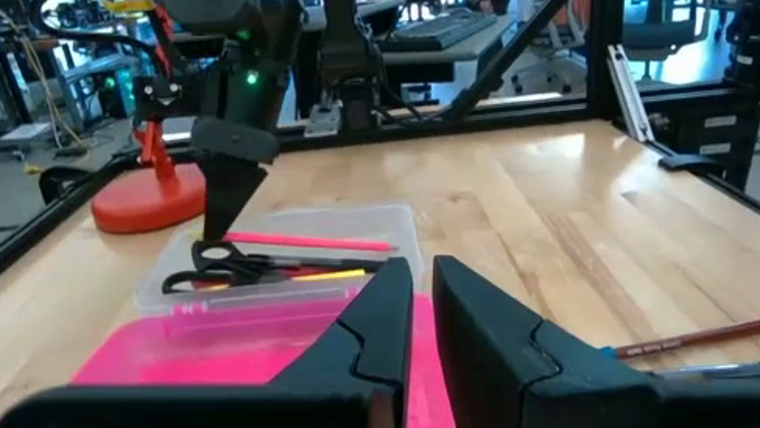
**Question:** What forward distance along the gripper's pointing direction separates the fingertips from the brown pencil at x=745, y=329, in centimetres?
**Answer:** 17.7 centimetres or so.

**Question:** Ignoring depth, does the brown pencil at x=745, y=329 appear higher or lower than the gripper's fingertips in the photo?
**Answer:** The brown pencil at x=745, y=329 is lower in the photo.

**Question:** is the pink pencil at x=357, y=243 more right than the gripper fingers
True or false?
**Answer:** false

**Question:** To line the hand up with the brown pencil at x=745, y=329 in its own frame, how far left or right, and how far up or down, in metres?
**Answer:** It's 0.233 metres to the right and 0.144 metres down in the gripper's frame.

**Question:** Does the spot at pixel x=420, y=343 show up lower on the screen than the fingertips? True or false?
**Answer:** True.

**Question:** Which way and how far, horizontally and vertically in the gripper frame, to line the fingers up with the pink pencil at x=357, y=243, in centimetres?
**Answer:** The alignment correction needed for the pink pencil at x=357, y=243 in the gripper's frame is 2.2 centimetres to the left and 14.2 centimetres down.

